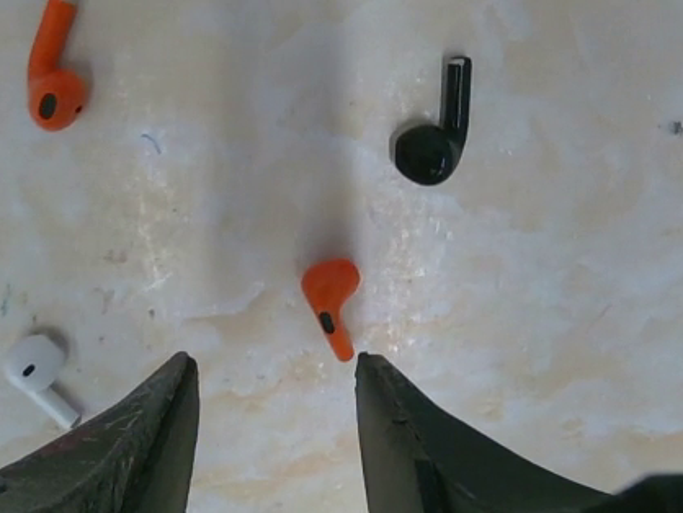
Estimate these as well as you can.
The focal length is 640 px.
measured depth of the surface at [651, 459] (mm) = 217
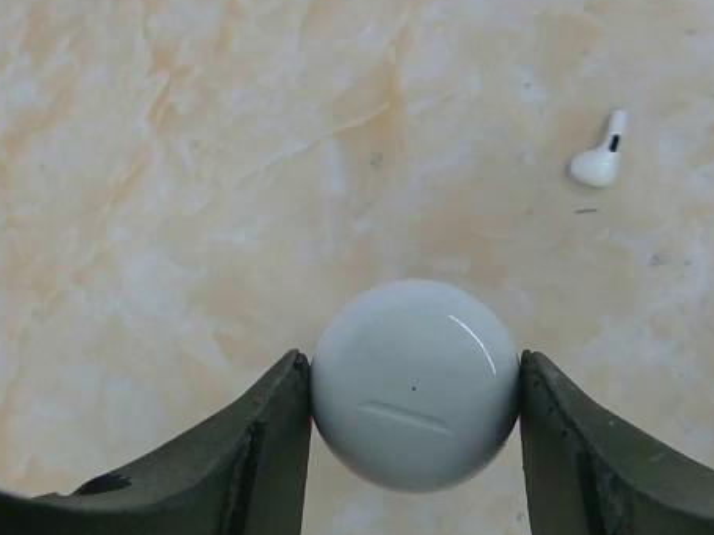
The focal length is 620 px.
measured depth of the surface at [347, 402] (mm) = 131
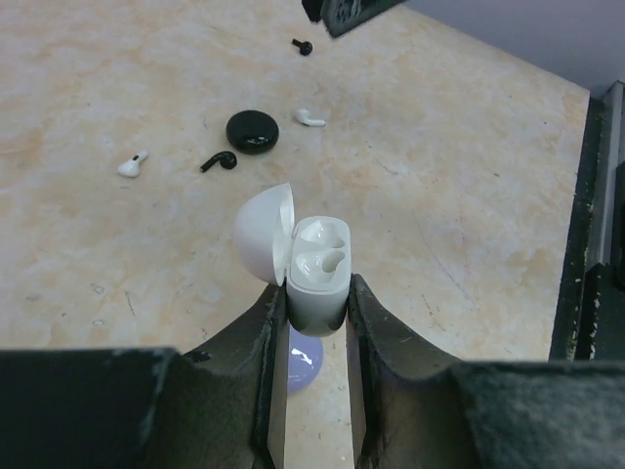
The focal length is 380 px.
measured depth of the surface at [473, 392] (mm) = 34
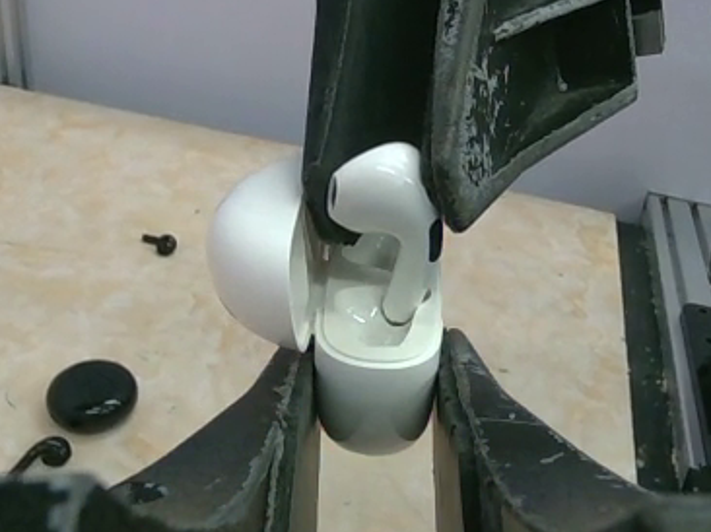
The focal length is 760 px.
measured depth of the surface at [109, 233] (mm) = 601
